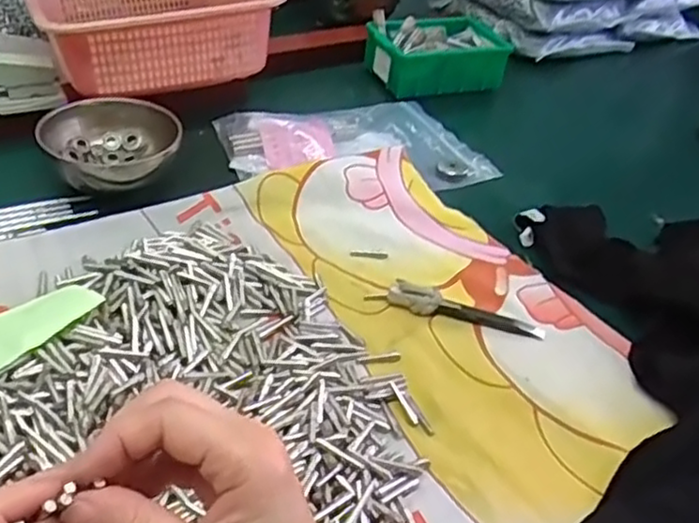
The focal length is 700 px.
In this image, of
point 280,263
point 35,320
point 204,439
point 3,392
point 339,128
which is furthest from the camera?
point 339,128

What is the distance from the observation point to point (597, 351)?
48.2 centimetres

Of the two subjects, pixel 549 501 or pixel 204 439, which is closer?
pixel 204 439

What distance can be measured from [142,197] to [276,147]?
129mm

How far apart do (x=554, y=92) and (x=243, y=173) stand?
2.010 ft

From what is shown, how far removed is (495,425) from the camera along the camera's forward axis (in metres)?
0.416

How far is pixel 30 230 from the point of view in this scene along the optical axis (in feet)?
1.641

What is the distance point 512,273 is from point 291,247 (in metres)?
0.169

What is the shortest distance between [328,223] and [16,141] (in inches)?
11.15

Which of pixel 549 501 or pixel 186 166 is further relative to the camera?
pixel 186 166

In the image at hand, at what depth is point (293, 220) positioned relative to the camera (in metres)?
0.553

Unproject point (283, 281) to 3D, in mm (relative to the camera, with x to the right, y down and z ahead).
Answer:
(-46, 14, 490)

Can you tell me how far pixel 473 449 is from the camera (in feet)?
1.307

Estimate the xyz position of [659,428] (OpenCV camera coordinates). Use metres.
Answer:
(0.180, 0.097, 0.412)

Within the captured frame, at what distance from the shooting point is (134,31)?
0.561m

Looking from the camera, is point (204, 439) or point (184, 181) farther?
point (184, 181)

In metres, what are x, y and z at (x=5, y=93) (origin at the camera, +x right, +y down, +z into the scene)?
(-0.292, -0.143, 0.583)

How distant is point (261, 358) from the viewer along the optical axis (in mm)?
434

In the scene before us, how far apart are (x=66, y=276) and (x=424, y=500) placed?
11.11 inches

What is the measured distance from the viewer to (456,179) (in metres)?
0.637

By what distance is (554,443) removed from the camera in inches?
16.10

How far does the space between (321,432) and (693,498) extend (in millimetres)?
196

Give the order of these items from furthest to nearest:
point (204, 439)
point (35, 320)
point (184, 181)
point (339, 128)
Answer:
point (339, 128) → point (184, 181) → point (35, 320) → point (204, 439)
